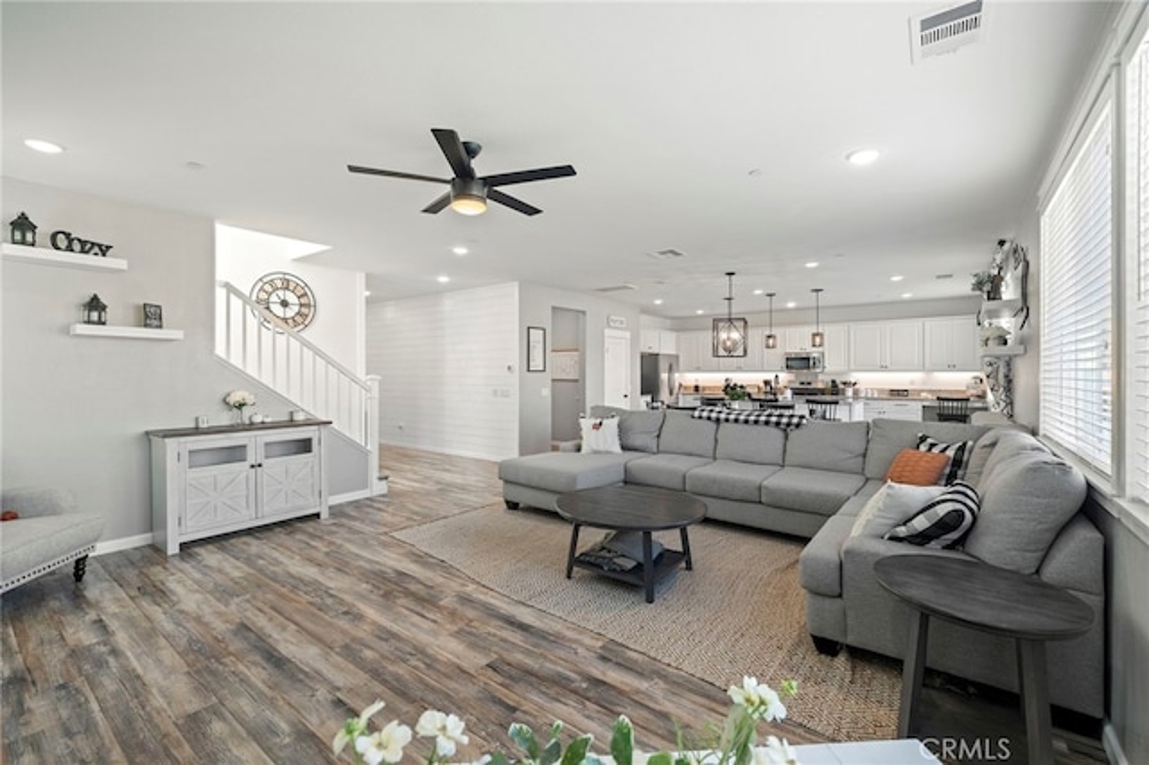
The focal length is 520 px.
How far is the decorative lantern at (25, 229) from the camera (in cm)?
354.0
